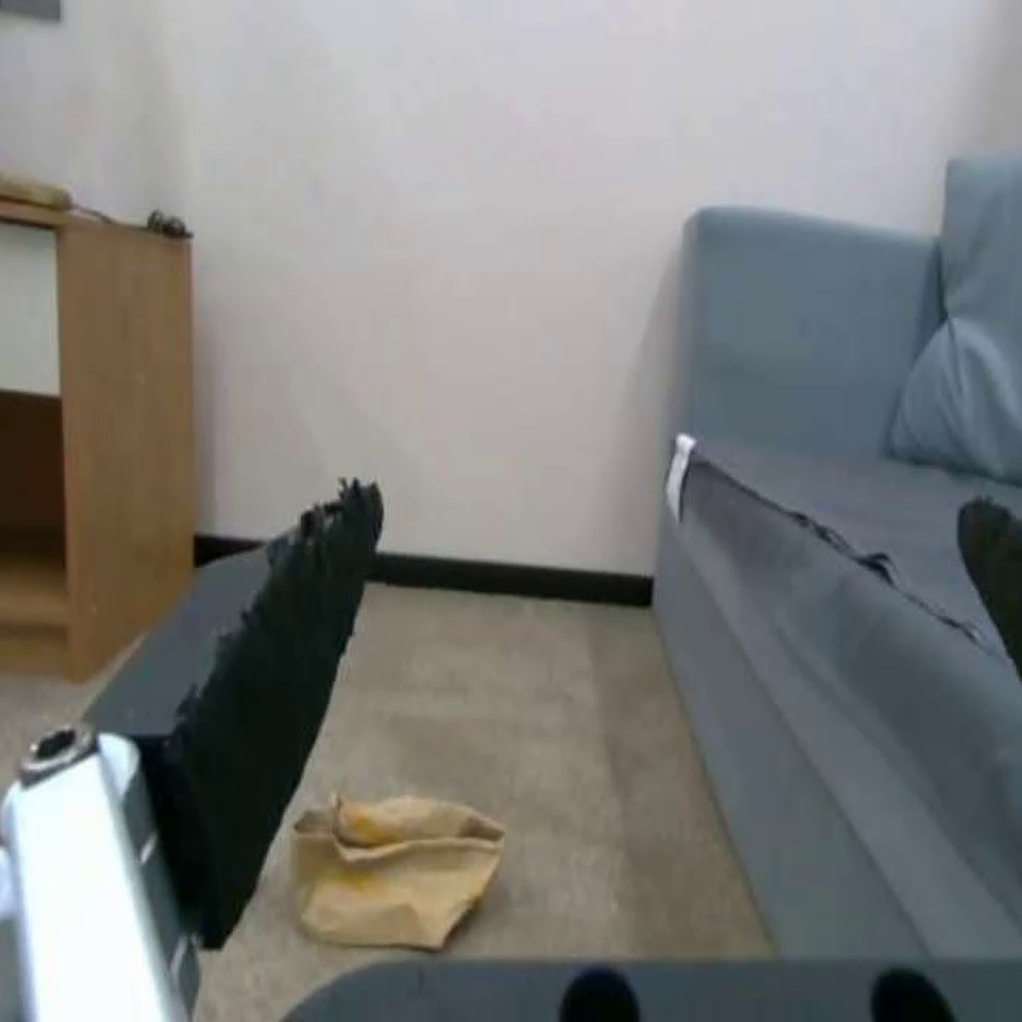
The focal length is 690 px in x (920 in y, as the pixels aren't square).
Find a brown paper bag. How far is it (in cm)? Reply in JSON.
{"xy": [392, 870], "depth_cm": 62.2}
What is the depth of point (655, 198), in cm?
127.2
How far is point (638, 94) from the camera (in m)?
1.244
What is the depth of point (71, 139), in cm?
113.8
